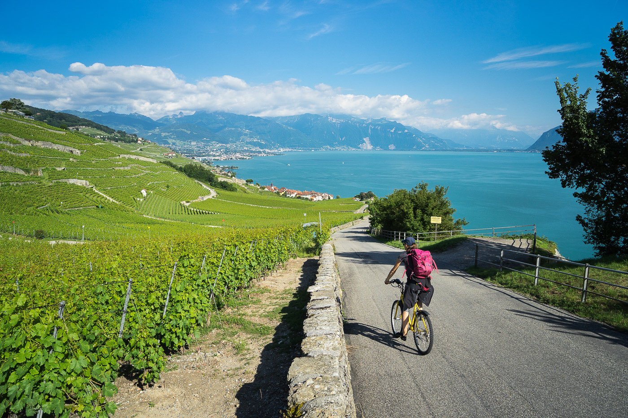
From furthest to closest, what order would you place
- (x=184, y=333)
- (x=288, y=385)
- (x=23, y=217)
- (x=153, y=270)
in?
(x=23, y=217) → (x=153, y=270) → (x=184, y=333) → (x=288, y=385)

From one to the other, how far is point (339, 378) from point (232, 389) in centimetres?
205

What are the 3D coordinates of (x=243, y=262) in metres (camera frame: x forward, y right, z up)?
(9.87, -2.27, -1.72)

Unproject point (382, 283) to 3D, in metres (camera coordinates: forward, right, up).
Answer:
(10.57, 2.37, -2.57)

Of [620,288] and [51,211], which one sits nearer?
[620,288]

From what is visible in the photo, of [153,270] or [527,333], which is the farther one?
[153,270]

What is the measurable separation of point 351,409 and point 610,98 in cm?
1584

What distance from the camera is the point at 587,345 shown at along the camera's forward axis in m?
5.23

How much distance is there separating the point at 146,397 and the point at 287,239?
1205cm

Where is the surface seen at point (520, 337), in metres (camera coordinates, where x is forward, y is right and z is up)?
(5.69, 3.82, -2.38)

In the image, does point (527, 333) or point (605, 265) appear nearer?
point (527, 333)

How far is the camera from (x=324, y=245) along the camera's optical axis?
16031 millimetres

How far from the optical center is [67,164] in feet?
213

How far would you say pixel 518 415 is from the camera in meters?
3.60

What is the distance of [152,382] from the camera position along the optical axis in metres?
4.86

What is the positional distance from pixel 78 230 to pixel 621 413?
138 feet

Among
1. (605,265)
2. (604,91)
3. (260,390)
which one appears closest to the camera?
(260,390)

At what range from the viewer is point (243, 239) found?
11.9m

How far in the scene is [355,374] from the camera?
4730 millimetres

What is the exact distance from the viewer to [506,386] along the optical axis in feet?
13.7

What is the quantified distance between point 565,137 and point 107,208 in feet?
191

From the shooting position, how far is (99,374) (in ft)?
12.7

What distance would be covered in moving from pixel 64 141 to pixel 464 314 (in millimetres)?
98690
